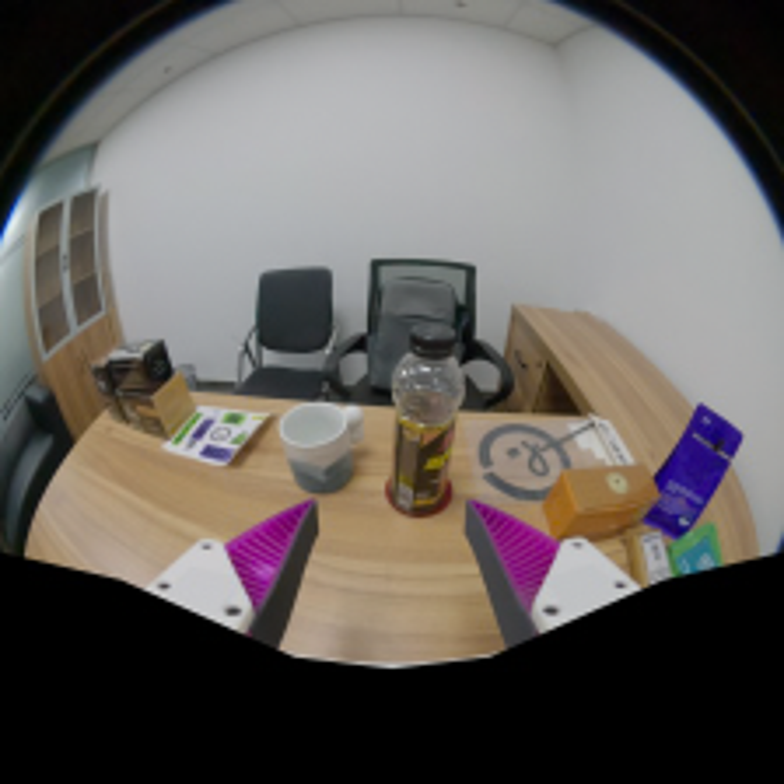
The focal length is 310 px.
(1) What would the white mug measure tip to tip? (in mm) Leave out the unit.
Solution: 117
(2) Looking at the white mug, how wide is it? (in mm) Leave out the unit.
Solution: 76
(3) Distance of the white mug from the lens? (in mm) Leave out the unit.
Solution: 352
